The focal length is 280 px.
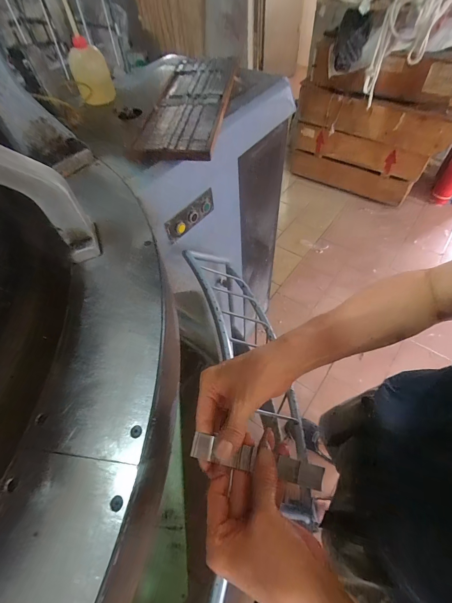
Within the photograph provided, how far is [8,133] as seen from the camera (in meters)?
0.480

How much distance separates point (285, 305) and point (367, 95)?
143.2 cm

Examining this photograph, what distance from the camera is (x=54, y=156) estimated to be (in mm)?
529

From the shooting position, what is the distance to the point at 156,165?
545mm

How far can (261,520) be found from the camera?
232 millimetres

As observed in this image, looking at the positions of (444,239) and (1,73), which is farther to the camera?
(444,239)

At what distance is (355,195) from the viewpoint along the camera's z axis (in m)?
2.328

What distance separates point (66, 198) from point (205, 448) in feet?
1.106

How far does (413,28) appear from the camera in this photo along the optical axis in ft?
4.736

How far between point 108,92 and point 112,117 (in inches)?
5.27

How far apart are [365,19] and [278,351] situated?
2.111m

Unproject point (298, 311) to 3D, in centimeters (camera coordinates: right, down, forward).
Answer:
(45.5, 6.1, 178.5)

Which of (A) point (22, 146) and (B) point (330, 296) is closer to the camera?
(A) point (22, 146)

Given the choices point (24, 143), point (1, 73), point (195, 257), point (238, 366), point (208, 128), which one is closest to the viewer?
point (238, 366)

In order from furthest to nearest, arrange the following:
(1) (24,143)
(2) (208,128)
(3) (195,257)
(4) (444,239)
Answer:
(4) (444,239) > (3) (195,257) > (2) (208,128) > (1) (24,143)

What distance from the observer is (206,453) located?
0.281 metres

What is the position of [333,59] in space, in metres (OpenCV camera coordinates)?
(0.637, -1.431, 1.680)

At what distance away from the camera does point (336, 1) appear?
152.1 cm

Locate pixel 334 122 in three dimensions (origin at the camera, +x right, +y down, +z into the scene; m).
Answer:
(0.747, -1.231, 1.956)

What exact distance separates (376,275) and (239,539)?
1.948 meters

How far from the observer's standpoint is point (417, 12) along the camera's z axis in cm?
141.0

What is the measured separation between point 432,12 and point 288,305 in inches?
63.16

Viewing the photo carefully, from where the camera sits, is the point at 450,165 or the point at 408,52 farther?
the point at 450,165
